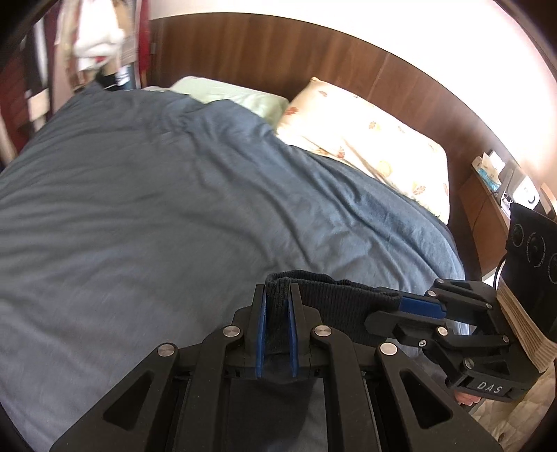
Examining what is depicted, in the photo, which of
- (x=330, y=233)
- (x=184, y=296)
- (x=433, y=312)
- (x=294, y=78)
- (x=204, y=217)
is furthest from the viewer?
(x=294, y=78)

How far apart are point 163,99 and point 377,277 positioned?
831mm

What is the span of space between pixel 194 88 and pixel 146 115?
0.242 m

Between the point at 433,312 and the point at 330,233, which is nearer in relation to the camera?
the point at 433,312

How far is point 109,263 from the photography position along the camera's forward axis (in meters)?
0.304

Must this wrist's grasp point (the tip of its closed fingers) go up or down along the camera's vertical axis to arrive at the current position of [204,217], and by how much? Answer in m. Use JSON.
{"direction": "up", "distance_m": 0.073}

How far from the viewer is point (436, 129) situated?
0.625 m

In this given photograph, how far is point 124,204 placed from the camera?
1.244 feet

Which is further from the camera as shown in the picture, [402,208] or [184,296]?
[402,208]

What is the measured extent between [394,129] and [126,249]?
2.653ft

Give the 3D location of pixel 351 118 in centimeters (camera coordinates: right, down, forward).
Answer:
(23.0, -36.6, 56.6)

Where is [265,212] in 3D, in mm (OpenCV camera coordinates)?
(-24, -48, 446)

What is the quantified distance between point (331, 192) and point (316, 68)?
589 mm

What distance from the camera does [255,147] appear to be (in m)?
0.537

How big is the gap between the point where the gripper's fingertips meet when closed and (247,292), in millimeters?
235

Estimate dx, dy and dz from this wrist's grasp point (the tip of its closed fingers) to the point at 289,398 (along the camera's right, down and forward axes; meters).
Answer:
(0.020, 0.210, 0.124)

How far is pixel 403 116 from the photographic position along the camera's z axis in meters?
0.666

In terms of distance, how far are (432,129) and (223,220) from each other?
888mm

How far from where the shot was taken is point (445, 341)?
0.083 meters

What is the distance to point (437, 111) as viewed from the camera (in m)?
0.570

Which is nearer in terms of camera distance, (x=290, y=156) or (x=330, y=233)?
(x=330, y=233)

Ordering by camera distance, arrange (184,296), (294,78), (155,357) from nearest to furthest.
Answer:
(155,357) < (184,296) < (294,78)

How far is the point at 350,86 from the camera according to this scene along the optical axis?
67.5cm

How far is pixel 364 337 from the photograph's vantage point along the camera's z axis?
134mm

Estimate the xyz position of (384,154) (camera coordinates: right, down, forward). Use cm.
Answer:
(32.2, -24.3, 55.1)

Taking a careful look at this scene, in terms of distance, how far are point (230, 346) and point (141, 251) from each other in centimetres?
35.2

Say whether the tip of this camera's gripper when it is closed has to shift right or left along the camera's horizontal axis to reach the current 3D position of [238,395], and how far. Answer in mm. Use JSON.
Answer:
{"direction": "left", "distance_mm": 54}
